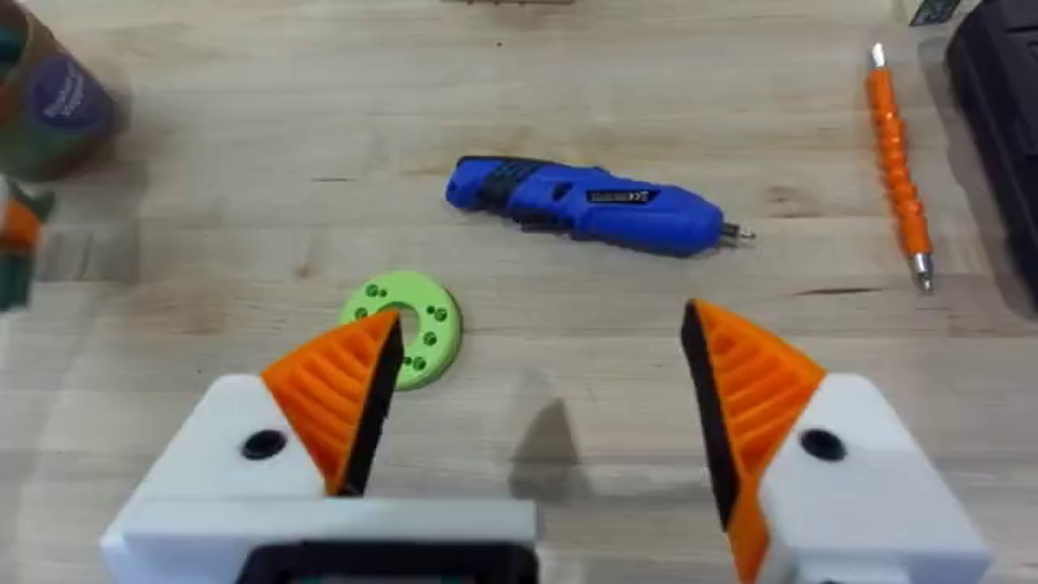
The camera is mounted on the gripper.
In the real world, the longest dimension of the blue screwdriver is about 0.231 metres.
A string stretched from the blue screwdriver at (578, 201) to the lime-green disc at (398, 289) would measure 0.148 metres.
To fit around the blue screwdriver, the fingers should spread 0.050 metres.
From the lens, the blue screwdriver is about 0.425 metres away.
